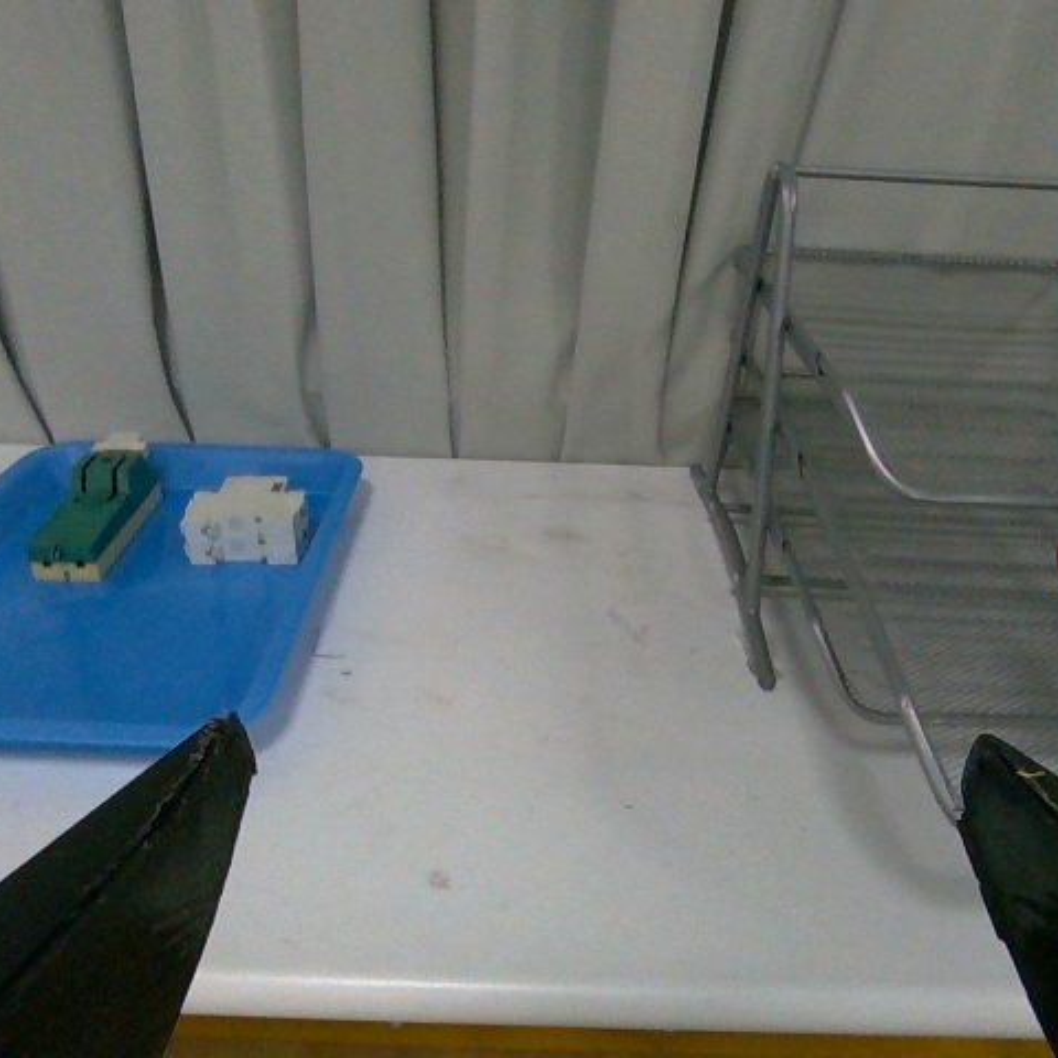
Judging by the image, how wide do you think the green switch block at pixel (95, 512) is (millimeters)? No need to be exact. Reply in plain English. I'd estimate 56 millimeters.
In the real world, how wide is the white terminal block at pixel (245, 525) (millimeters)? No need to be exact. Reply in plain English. I'd estimate 85 millimeters.
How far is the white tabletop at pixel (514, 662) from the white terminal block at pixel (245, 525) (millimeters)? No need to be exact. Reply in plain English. About 212 millimeters, straight-line.
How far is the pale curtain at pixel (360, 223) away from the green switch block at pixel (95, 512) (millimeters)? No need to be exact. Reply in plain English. Around 273 millimeters, point to point.
